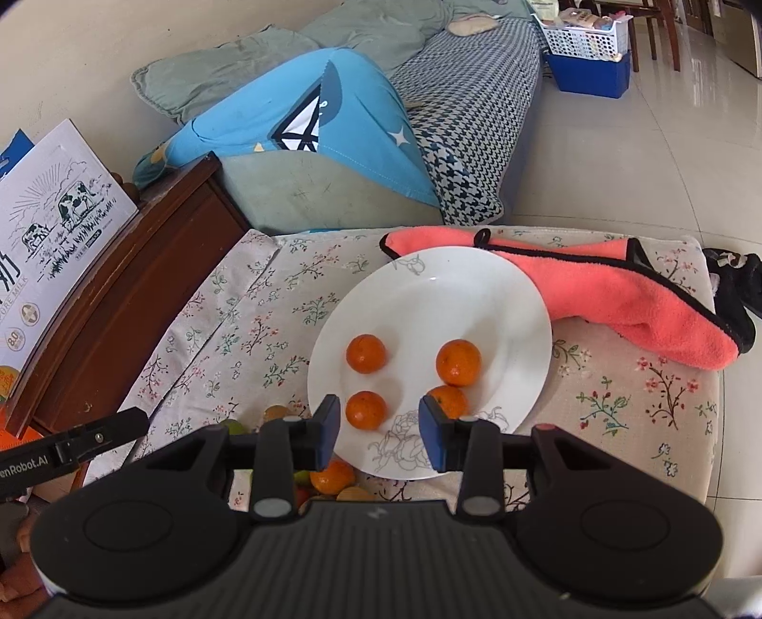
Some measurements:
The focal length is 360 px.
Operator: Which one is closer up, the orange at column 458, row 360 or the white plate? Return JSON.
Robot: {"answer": "orange"}
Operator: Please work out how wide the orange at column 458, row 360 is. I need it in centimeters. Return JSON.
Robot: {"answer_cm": 3.1}
